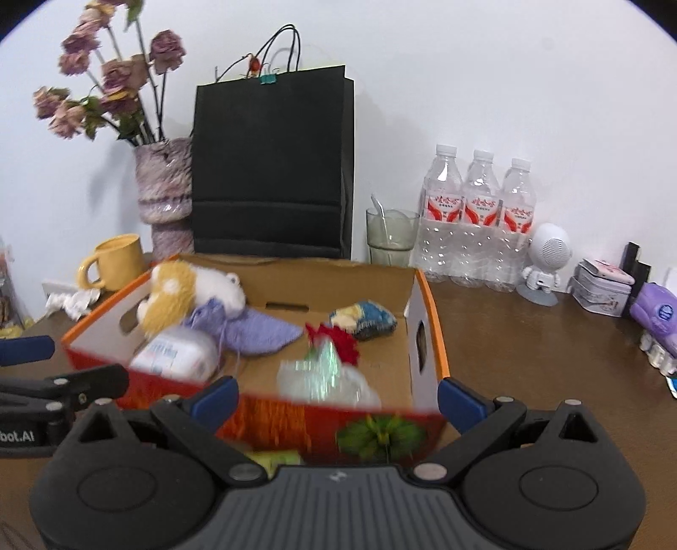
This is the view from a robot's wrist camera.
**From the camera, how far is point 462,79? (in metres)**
0.387 m

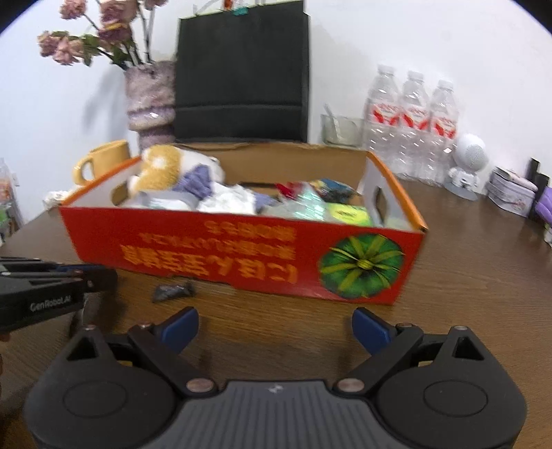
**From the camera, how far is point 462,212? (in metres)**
0.354 m

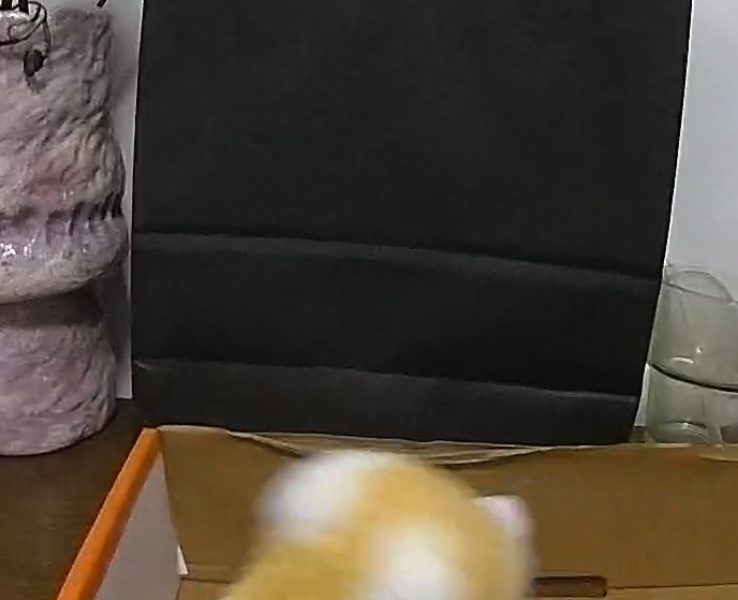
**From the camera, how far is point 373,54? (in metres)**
0.356 m

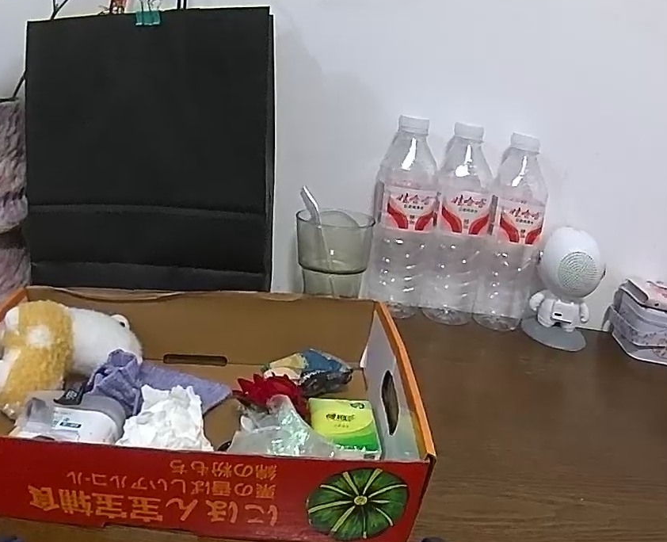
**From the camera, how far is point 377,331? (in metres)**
0.510 m

